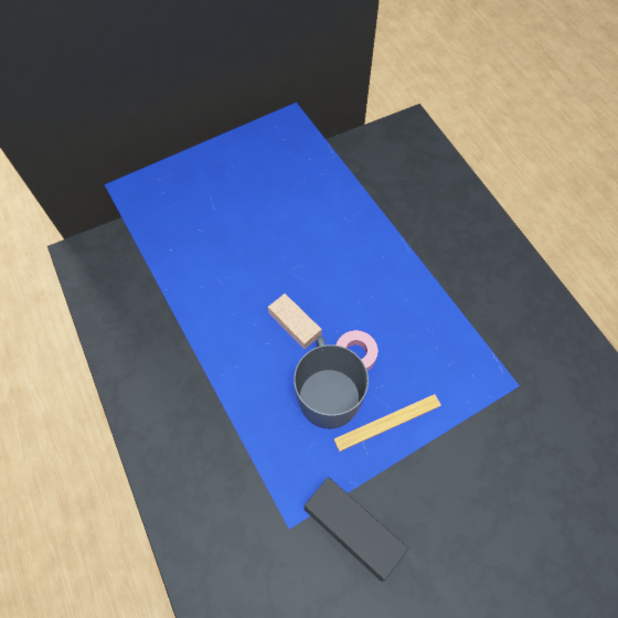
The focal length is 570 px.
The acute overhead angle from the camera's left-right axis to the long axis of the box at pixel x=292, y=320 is 47 degrees.
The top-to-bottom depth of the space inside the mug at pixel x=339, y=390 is 8.1 cm.
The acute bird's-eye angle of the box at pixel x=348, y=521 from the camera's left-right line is 41 degrees.
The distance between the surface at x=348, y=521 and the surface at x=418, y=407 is 19.5 cm.
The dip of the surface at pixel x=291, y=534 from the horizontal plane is 0 degrees.
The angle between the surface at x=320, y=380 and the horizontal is 0 degrees.
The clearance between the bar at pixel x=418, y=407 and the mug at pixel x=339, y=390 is 1.2 cm.
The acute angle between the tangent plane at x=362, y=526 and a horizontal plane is 0 degrees.
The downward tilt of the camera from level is 64 degrees.
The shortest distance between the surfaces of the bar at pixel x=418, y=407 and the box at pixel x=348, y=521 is 4.5 cm.
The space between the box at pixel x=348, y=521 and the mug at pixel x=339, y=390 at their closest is 6.9 cm.
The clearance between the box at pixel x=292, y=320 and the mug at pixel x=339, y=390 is 2.1 cm.
